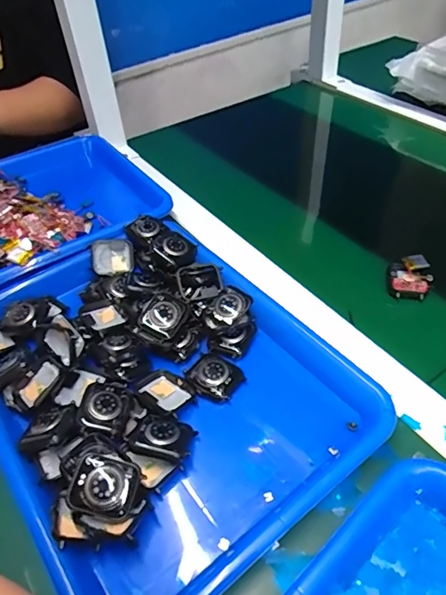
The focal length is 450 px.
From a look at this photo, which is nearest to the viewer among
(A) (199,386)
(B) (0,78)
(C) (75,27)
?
(A) (199,386)

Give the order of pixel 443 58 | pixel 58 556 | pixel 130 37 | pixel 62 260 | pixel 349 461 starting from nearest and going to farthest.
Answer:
pixel 58 556
pixel 349 461
pixel 62 260
pixel 443 58
pixel 130 37

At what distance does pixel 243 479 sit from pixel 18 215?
0.36 m

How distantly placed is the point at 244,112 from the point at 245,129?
0.104 ft

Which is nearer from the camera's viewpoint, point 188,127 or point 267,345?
point 267,345

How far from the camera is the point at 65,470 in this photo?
0.30 meters

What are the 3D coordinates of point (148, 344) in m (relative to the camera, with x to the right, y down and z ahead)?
(-0.064, 0.040, 0.387)

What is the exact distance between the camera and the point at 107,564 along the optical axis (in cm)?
28.1

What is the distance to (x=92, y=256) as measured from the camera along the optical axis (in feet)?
1.55

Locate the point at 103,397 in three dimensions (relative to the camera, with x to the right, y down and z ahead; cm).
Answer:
(-9.1, 7.7, 34.6)

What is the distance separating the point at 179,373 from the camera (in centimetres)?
38.5

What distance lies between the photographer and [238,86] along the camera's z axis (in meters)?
1.41

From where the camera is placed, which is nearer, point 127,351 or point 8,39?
point 127,351

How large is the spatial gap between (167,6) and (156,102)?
10.07 inches

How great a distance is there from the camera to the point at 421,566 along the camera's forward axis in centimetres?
27.6

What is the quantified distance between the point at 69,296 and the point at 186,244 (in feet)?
0.43

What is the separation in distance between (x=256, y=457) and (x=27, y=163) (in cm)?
50.3

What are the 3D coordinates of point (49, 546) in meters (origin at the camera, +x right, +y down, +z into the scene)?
(-0.106, 0.152, 0.275)

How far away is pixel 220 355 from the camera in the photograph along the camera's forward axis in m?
0.39

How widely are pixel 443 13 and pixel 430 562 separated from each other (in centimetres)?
196.8

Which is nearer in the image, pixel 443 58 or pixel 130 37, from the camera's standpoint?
pixel 443 58

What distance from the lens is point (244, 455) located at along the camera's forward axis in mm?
336

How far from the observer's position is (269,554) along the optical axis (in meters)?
0.29
